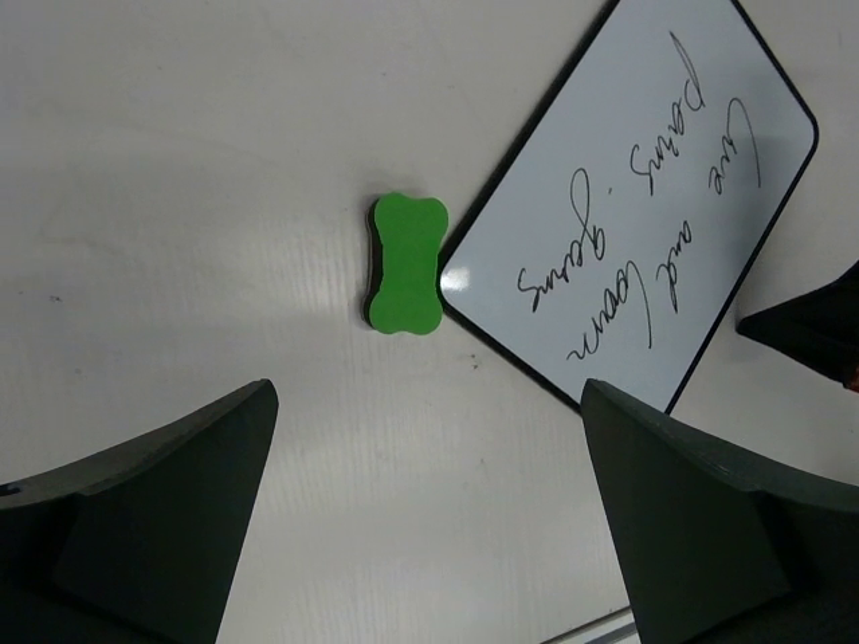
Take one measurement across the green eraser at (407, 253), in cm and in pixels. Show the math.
Physical size ≈ 6.8 cm
Endpoints: (404, 330), (410, 197)
Size in the image = sqrt((410 - 404)^2 + (330 - 197)^2) = 133 px
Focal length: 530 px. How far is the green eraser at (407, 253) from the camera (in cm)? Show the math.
Distance = focal length * physical size / size in the image = 530 * 6.8 / 133 = 27.1 cm
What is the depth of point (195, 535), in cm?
10.0
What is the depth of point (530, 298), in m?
0.315
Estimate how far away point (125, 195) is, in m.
0.230
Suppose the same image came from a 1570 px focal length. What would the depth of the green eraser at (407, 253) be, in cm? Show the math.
Distance = focal length * physical size / size in the image = 1570 * 6.8 / 133 = 80.3 cm
